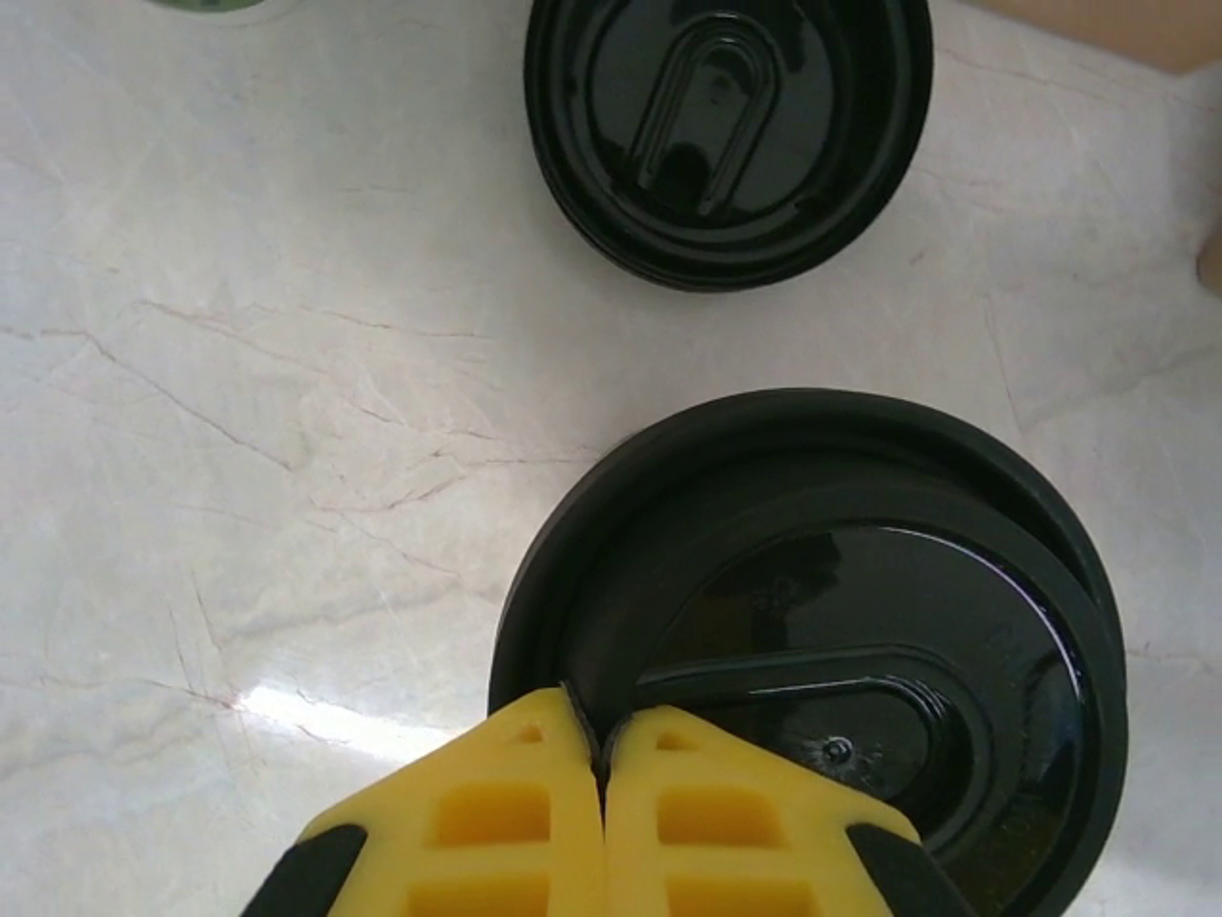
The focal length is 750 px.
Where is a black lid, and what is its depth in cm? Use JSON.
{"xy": [821, 612], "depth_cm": 8.7}
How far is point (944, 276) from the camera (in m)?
0.211
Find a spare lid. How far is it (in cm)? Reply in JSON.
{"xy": [726, 115], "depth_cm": 17.9}
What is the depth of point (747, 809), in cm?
7.1
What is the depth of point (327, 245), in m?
0.191
